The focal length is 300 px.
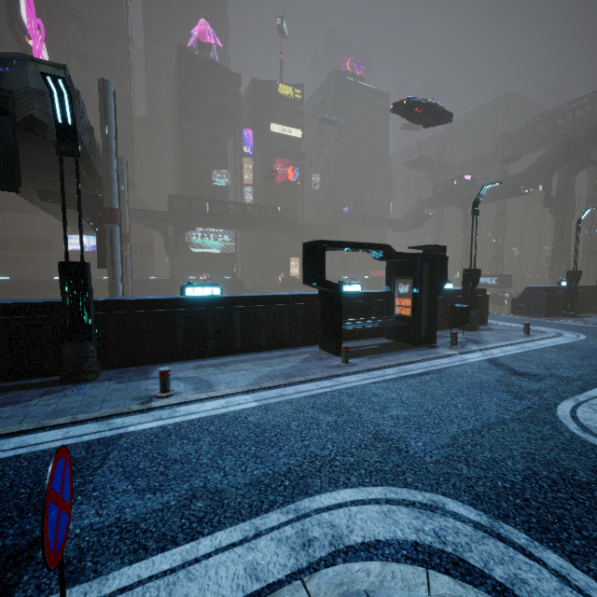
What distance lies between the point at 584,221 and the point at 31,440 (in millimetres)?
74604

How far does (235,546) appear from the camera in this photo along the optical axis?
302 cm

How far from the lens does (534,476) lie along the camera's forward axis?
4082 millimetres

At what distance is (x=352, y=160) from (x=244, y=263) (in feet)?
122

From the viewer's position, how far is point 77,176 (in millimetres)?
7359

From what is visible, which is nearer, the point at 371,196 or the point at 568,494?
the point at 568,494

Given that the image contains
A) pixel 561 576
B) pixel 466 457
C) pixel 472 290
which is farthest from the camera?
pixel 472 290

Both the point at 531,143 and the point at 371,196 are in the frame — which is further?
the point at 371,196

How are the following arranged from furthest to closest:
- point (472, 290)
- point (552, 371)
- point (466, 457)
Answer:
point (472, 290), point (552, 371), point (466, 457)

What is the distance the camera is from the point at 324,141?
74.1m

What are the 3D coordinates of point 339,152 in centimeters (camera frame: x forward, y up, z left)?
(7119, 3482, -968)

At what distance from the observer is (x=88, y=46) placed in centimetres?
5259

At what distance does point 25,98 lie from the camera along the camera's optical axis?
9617 millimetres

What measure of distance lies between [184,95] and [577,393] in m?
69.3

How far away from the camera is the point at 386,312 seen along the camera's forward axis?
41.2ft

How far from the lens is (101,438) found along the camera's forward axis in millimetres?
4977

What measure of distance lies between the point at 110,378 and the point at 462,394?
8.79m

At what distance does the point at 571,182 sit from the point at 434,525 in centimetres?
6177

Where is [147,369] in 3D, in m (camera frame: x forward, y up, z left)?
(8.57, -2.05, 4.33)

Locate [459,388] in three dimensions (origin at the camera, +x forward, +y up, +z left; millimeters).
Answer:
(7227, -2179, -3896)

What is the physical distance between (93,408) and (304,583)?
5.50m

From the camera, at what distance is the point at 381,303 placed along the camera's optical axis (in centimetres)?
1300

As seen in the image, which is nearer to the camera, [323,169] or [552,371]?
[552,371]
